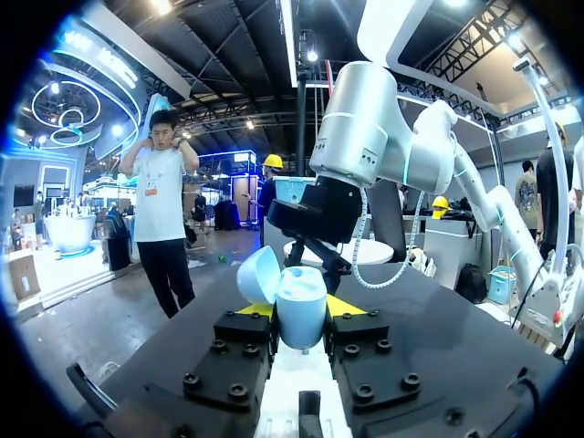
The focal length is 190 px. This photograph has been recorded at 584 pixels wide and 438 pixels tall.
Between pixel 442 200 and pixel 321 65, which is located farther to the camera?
pixel 321 65

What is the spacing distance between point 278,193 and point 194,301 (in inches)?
50.72

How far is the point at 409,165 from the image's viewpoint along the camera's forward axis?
25.3 centimetres

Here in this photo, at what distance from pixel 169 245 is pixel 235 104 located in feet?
17.277

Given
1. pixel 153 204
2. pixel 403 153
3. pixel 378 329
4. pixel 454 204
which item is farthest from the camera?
pixel 454 204

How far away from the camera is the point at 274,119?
521.4 centimetres

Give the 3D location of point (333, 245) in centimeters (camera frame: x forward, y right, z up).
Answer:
(24.8, 4.3, -2.8)

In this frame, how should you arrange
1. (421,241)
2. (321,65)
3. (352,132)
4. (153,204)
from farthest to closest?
(321,65) → (421,241) → (153,204) → (352,132)

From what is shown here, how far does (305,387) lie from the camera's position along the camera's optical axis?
16.5 cm

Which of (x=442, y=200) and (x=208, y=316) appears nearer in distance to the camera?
(x=208, y=316)

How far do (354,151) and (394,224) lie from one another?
937mm

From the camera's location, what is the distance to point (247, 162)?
19.004ft

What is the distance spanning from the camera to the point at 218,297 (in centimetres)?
41.4

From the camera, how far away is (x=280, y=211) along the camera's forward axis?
22.8cm

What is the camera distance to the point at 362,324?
0.236ft

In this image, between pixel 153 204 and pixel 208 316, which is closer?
pixel 208 316

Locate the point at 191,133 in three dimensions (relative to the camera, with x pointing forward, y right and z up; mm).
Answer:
(5313, -3772, 3088)

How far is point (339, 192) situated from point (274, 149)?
20.656ft

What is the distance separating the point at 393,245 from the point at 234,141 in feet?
21.138

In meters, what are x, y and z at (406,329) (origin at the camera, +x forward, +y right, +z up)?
(0.270, 0.191, -0.192)

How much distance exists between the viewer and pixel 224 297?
1.371 feet

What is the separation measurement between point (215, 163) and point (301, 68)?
446.0 centimetres

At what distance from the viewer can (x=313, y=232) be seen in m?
0.237
